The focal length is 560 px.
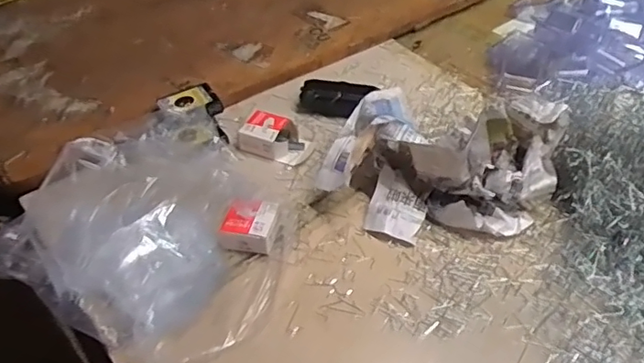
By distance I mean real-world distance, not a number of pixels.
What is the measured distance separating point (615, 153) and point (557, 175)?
73mm

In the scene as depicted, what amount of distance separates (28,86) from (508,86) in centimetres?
67.4

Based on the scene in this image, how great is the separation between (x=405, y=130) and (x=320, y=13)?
389mm

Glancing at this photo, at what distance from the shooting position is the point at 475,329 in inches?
21.06

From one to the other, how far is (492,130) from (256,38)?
0.440 metres

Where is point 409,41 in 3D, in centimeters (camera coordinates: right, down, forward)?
(14.4, -22.8, 90.5)

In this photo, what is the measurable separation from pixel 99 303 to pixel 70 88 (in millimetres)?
365

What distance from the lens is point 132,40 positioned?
0.888m

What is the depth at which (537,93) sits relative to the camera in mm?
607

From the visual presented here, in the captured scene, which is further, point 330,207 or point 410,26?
point 410,26

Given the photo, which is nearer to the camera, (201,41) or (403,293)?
(403,293)

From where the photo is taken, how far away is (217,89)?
77.5 cm

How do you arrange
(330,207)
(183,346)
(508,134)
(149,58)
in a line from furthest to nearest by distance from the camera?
(149,58)
(330,207)
(508,134)
(183,346)

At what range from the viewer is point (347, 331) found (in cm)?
53.7

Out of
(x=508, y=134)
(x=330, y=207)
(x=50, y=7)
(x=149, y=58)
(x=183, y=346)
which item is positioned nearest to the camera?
(x=183, y=346)

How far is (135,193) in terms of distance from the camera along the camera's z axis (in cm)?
60.2

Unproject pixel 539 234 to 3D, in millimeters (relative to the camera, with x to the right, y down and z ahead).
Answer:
(243, 59, 609)

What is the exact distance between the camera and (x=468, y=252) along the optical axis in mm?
599

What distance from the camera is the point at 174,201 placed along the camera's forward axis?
1.888 feet

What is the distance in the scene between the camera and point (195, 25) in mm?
905

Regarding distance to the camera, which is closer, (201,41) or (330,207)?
(330,207)

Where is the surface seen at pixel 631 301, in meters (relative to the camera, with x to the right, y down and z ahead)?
(0.308, 0.119, 0.536)

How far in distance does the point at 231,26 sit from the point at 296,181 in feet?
1.136
